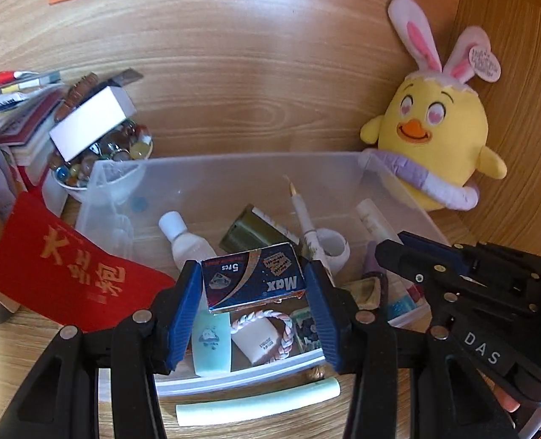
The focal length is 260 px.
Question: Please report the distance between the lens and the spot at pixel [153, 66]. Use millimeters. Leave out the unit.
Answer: 213

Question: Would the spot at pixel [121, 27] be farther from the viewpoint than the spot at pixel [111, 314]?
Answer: Yes

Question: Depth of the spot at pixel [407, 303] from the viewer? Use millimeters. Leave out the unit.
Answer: 174

